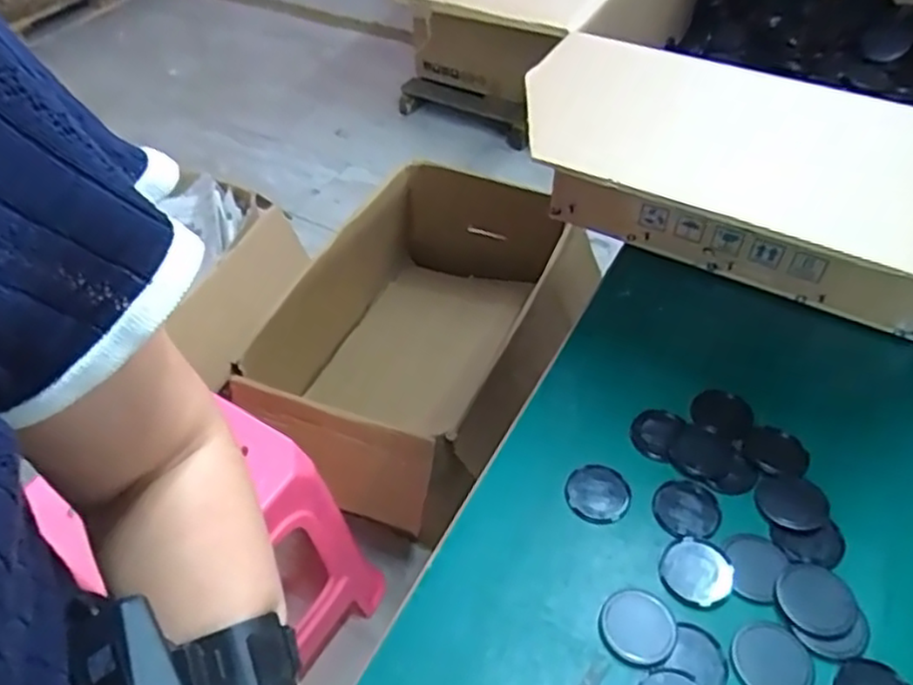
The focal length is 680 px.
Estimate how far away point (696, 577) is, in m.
0.500
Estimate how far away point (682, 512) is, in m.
0.539
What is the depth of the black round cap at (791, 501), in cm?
53.6
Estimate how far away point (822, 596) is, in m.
0.482
